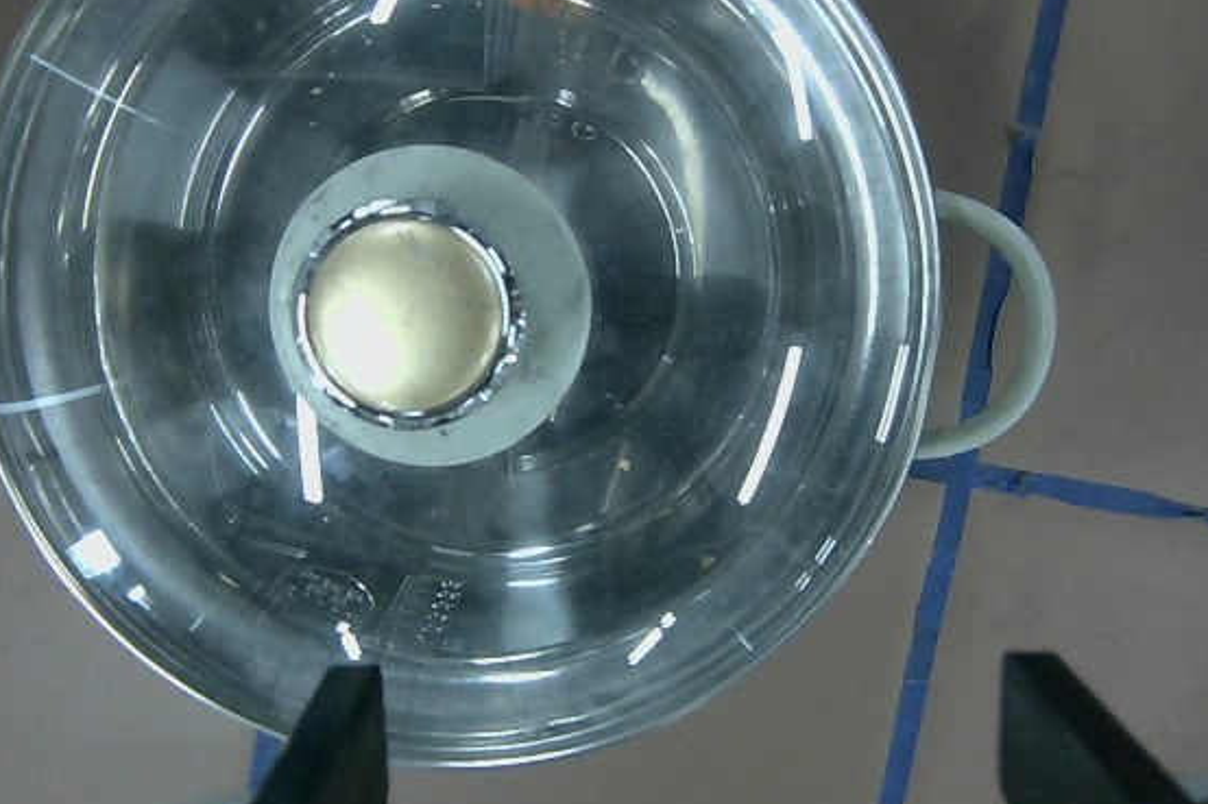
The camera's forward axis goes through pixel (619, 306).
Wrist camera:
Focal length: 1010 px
[request] Along the camera axes (x right, y down, z forward), how far is the beige knob from the camera in each direction? Give signed values in millimetres.
[reply] (-41, -1, 190)
[request] quick one: x, y, z of the lid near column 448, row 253 from the camera in millimetres? axes x right, y down, z forward.
[reply] (-32, -10, 191)
